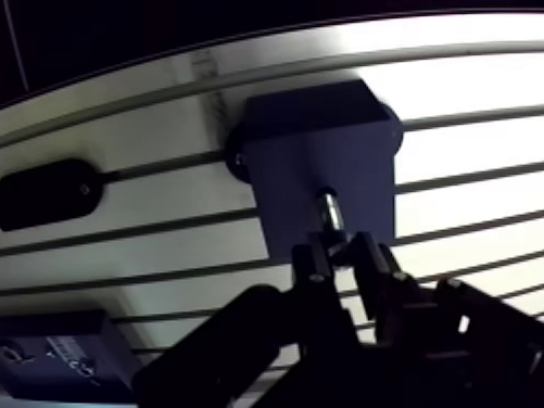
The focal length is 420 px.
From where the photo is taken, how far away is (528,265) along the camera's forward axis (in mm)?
347

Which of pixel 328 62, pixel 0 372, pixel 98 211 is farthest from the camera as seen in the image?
pixel 0 372

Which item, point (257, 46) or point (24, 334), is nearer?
point (257, 46)

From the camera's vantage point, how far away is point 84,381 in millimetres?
426

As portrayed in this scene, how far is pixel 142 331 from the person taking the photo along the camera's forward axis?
383 millimetres

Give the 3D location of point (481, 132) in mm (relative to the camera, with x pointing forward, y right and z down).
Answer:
(273, 152, -52)

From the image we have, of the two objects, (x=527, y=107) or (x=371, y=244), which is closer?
(x=371, y=244)

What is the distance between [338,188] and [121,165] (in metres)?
0.159

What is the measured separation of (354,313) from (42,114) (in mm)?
309

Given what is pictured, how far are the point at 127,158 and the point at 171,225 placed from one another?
66 millimetres

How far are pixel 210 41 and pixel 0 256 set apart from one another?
0.279m

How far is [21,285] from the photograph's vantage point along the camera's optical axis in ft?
1.146

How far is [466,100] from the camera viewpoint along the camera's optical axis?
0.259m

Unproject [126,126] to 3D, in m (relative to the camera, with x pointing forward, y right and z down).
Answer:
(0.267, -0.098, -0.053)

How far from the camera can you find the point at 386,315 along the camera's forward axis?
13.2cm

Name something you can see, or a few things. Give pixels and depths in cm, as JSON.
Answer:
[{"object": "slotted metal table", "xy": [503, 97], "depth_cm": 25.6}, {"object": "bolt", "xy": [329, 214], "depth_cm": 19.7}, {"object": "dark square block", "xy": [320, 147], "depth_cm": 20.2}, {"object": "dark tray", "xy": [36, 346], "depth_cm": 39.1}]

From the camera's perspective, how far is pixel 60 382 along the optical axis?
431mm

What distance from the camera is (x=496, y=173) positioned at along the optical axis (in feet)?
0.970
